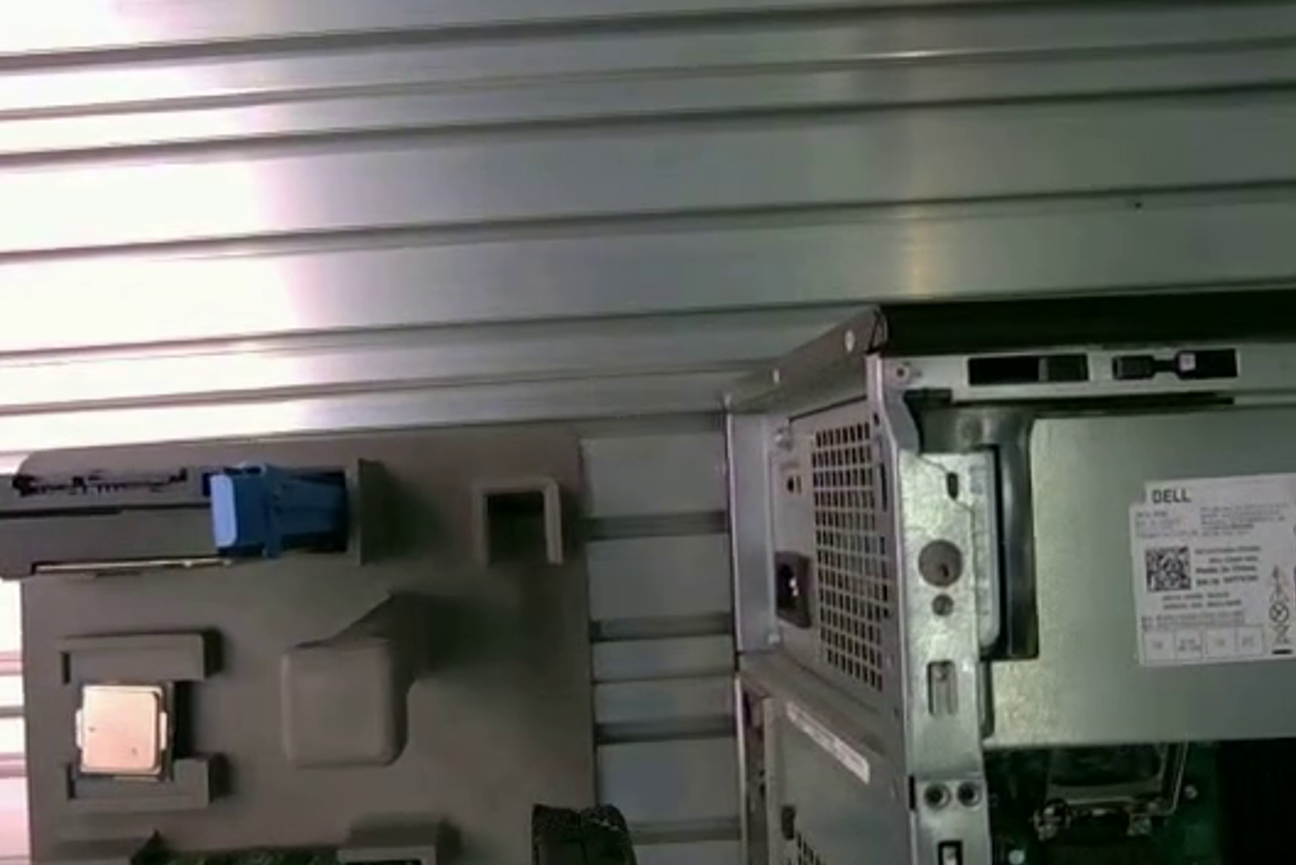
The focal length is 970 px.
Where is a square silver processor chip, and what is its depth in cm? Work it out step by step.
Position in the image: (121, 721)
Opposite edges: (122, 684), (122, 775)
Size in the image = 775 − 684 = 91 px
Actual size ≈ 3.3 cm
Distance from the camera = focal length × actual size / size in the image = 970 × 3.3 / 91 = 35.2 cm
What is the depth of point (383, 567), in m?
0.371
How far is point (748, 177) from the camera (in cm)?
38.2
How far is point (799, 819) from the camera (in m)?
0.290
